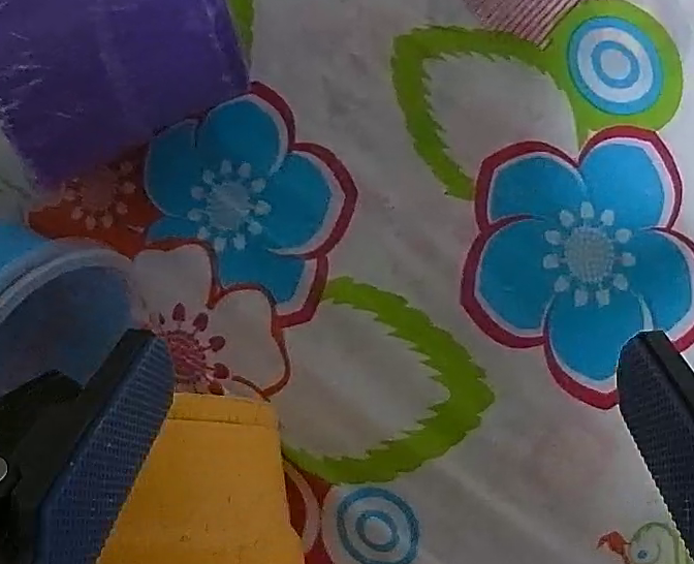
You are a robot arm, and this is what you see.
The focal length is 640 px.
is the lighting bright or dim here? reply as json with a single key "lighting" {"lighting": "dim"}
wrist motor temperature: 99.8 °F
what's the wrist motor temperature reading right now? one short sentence the wrist motor is at 99.8 °F.
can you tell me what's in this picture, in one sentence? a gripper's two jaws are over a white cloth printed with blue flowers and green leaves, with purple, light blue and yellow objects on the left side.
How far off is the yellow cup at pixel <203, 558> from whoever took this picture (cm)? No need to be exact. 14
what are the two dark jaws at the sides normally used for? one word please gripping
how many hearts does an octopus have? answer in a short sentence an octopus has three hearts.
